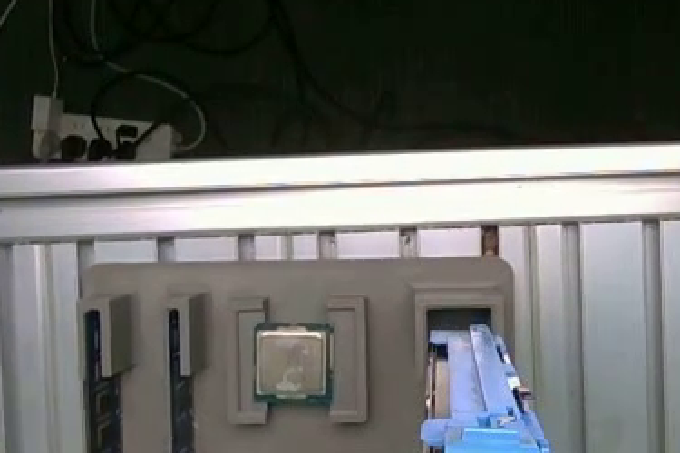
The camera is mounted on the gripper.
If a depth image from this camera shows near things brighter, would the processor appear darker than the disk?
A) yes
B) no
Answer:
A) yes
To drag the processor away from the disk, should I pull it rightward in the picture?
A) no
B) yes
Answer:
A) no
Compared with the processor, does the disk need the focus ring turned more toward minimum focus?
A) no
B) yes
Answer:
B) yes
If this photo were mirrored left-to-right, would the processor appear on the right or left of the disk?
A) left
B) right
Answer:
B) right
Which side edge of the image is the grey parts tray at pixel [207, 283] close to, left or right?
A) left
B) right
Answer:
A) left
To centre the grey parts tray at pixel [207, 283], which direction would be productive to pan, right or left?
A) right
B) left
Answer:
B) left
